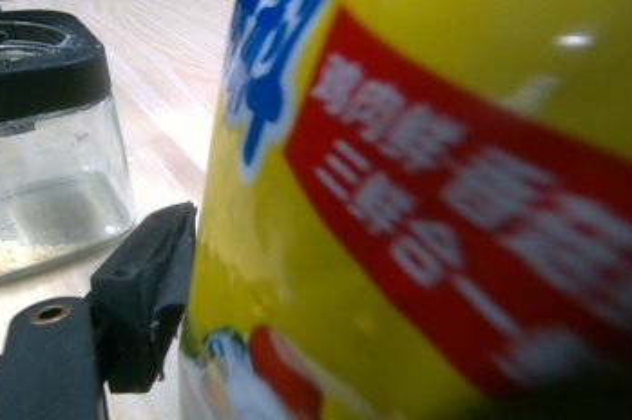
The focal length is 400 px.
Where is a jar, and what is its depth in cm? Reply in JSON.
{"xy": [17, 180], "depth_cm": 13.6}
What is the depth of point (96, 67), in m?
0.132
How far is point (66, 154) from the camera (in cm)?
14.0
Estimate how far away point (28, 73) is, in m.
0.118
